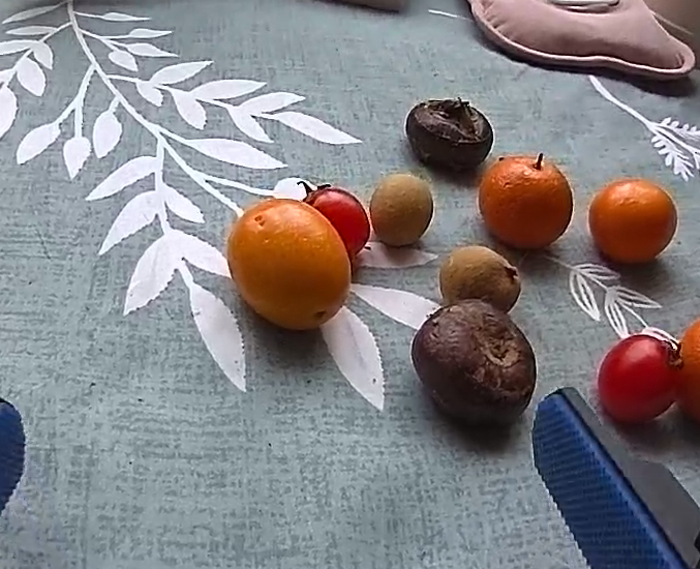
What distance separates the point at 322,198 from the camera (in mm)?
231

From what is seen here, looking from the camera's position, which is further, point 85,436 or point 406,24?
point 406,24

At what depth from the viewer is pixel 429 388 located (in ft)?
0.626

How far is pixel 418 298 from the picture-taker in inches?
9.22

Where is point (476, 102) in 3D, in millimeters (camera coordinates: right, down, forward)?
(72, -100, 341)

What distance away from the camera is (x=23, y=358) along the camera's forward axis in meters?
0.182

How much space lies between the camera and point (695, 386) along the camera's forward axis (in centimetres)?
19.5

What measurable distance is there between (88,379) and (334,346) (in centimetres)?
8.0

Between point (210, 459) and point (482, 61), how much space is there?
0.988ft

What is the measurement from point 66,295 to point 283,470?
98 mm

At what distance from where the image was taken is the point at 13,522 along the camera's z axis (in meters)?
0.144

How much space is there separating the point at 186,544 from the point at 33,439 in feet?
0.178

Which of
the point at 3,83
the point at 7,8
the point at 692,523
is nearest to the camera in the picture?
the point at 692,523

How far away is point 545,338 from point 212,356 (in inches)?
4.69

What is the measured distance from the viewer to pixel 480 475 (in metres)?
0.182

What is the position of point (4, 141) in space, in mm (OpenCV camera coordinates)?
(-157, -63, 255)

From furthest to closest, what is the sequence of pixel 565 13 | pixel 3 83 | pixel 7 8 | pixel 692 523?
pixel 565 13 > pixel 7 8 > pixel 3 83 > pixel 692 523

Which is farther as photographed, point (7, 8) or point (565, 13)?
point (565, 13)

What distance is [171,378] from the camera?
0.191 metres

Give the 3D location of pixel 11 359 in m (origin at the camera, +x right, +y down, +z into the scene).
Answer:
(-0.106, 0.026, 0.181)

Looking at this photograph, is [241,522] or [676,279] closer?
[241,522]

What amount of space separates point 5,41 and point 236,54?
141 mm

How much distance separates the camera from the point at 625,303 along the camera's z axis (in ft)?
0.810
